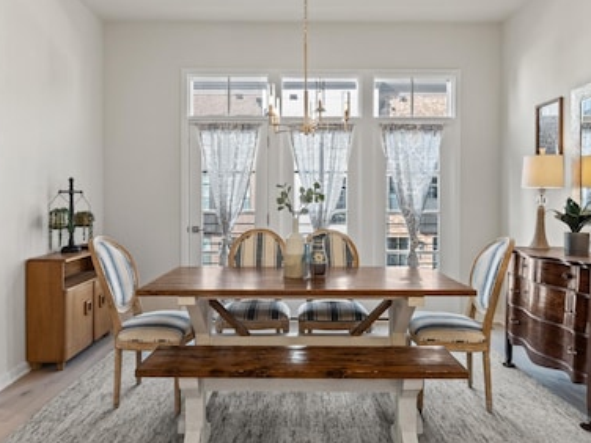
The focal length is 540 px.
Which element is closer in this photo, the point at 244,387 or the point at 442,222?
the point at 244,387

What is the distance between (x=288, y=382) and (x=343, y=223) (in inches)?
120

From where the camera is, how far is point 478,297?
351 cm

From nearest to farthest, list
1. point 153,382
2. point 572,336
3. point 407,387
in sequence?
1. point 407,387
2. point 572,336
3. point 153,382

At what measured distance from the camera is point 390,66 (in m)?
5.31

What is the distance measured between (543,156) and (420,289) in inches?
73.9

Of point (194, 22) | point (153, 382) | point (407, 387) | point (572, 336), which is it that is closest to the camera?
point (407, 387)

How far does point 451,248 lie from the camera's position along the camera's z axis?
540 centimetres

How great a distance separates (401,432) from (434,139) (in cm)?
343

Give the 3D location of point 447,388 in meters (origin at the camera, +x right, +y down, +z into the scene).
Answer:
(0.98, 1.08, 3.53)

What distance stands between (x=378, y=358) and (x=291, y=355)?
0.42 meters

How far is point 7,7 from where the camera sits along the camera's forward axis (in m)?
3.52

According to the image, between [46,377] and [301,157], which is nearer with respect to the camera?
[46,377]

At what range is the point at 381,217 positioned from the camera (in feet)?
17.7

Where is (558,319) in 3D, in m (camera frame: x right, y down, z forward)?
(1.54, 0.57, 3.17)

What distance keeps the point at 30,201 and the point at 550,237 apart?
3.98 meters

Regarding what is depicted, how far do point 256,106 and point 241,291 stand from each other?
298 centimetres

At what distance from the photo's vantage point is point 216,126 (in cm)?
529

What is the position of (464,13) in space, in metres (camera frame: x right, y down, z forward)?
(1.60, -1.97, 5.02)

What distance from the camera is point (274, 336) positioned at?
317 centimetres

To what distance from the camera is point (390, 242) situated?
5431 mm

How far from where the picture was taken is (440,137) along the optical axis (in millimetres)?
5346

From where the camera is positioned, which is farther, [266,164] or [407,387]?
[266,164]
